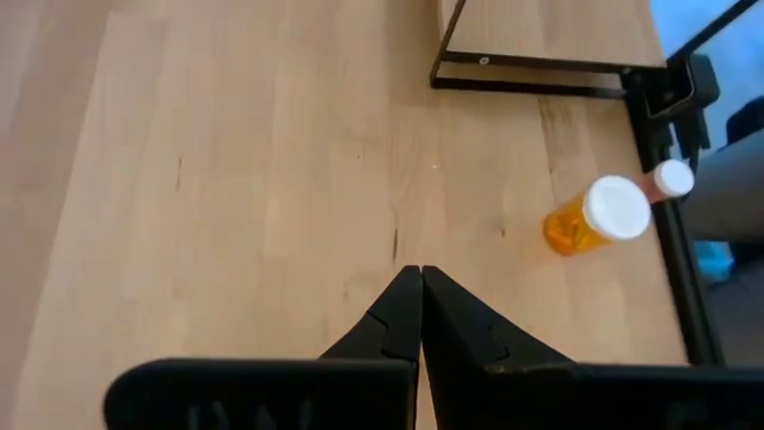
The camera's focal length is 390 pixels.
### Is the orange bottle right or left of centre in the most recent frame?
right

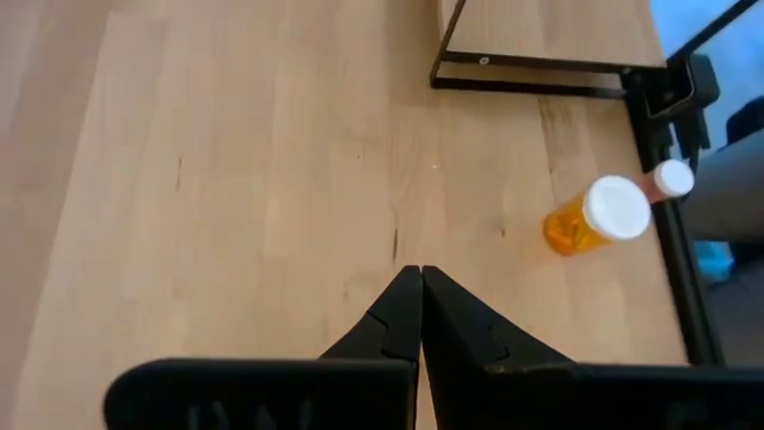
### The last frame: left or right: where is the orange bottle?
right

